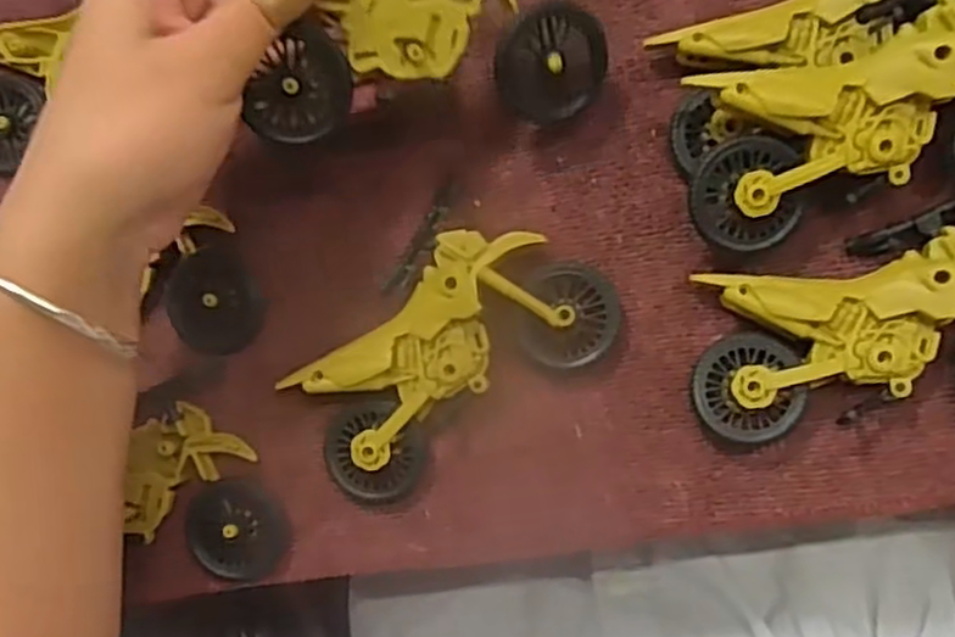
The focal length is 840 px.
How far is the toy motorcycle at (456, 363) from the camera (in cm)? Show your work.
Endpoints: (330, 476), (607, 280)
True size ≈ 12.1 cm
Apparent size = sqrt((607 - 330)^2 + (476 - 280)^2) = 339 px
Distance = focal length * true size / apparent size = 840 * 12.1 / 339 = 30.0 cm
